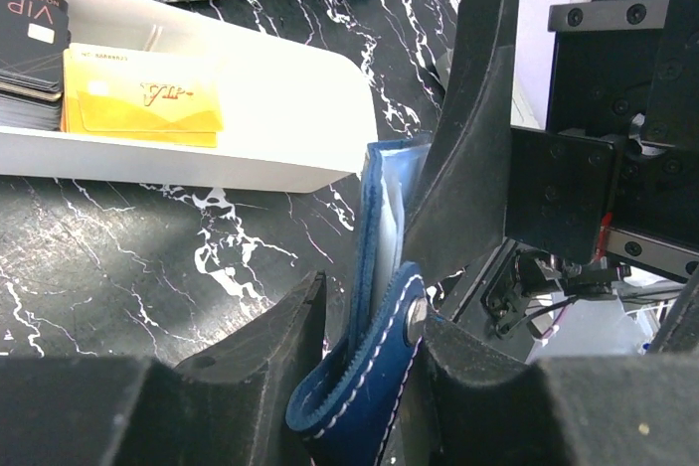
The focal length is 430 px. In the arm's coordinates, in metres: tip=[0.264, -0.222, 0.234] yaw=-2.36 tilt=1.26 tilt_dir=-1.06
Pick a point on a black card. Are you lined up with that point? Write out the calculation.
Black card: pixel (7, 23)
Spot straight below the gripper: (168, 320)
Error right in the picture ≈ -0.120 m
Error up in the picture ≈ 0.145 m
Picture right, in the arm's axes = (cos(yaw), sin(yaw)) = (cos(-2.36), sin(-2.36)) = (-0.710, -0.704)
Picture up, in the arm's axes = (-sin(yaw), cos(yaw)) = (0.704, -0.710)
Move = error right · picture right + error up · picture up = -0.120 · (-0.710, -0.704) + 0.145 · (0.704, -0.710) = (0.187, -0.018) m
Target = tip + move = (0.264, -0.222) + (0.187, -0.018) = (0.451, -0.240) m
Distance to move = √(0.187² + (-0.018)²) = 0.188 m
Lined up (within 0.02 m)? 0.188 ≥ 0.02, so no
